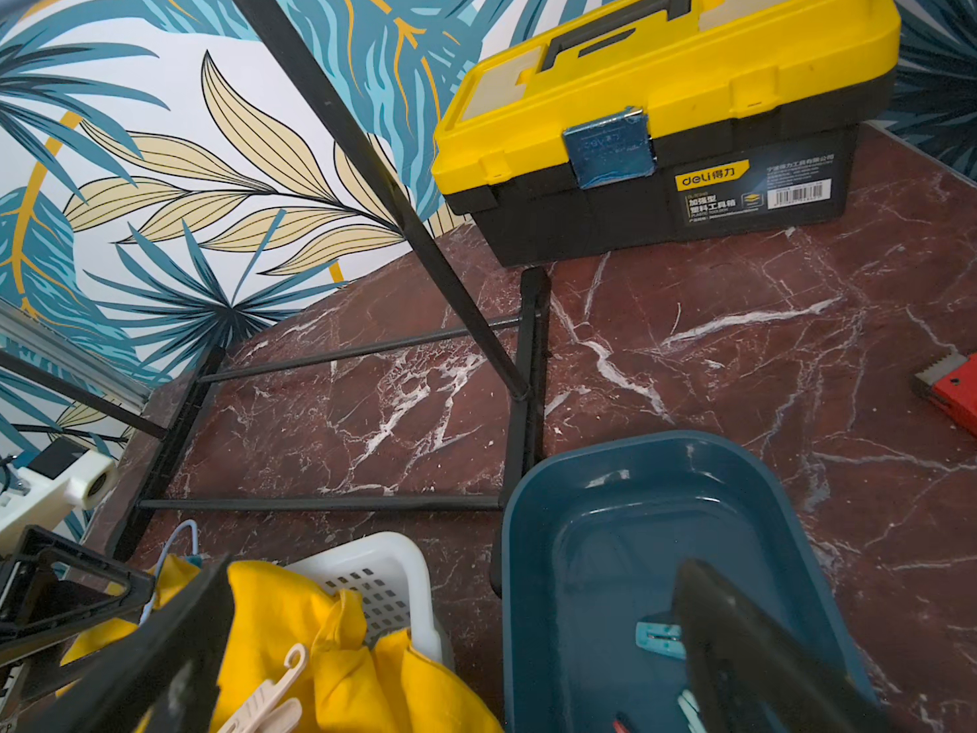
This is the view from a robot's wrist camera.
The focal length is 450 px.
Query: What's the approach distance from the fingertips to the yellow toolbox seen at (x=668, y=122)?
Result: Looks like 12.4 in.
Query: Need to align with the yellow toolbox: what's my horizontal and vertical correction?
Result: The offset is 6.5 in right and 2.7 in up.
